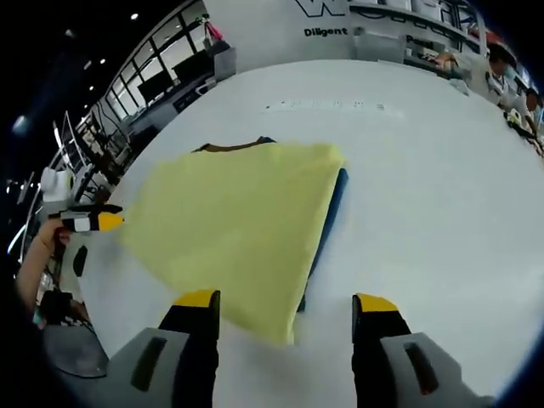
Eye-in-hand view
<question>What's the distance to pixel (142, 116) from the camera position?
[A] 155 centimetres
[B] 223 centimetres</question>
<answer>[A]</answer>
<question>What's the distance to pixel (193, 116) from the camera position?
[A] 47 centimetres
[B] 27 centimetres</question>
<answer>[A]</answer>
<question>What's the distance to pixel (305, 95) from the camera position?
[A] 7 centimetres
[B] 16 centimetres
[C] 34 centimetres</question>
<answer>[C]</answer>
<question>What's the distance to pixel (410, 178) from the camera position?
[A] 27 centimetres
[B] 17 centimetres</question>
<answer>[B]</answer>
